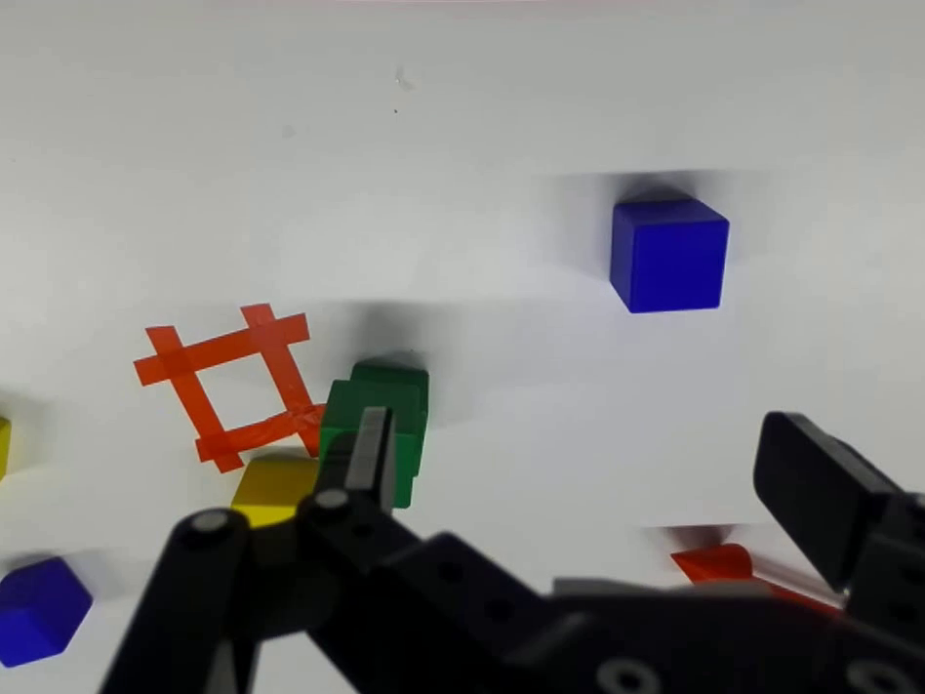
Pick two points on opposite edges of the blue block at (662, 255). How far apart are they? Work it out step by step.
Physical size ≈ 6.0 cm
Edges: (611, 259), (726, 252)
Size in pixels = √((726 − 611)² + (259 − 252)²) = 115 px
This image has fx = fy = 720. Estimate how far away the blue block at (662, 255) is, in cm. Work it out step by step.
Distance from the camera = focal length × physical size ÷ size in pixels = 720 × 6.0 ÷ 115 = 37.6 cm
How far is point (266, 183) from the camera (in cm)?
39.6
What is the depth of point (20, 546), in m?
0.51
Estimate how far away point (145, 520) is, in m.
0.50
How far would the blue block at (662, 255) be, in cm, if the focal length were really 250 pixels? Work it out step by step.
Distance from the camera = focal length × physical size ÷ size in pixels = 250 × 6.0 ÷ 115 = 13.0 cm
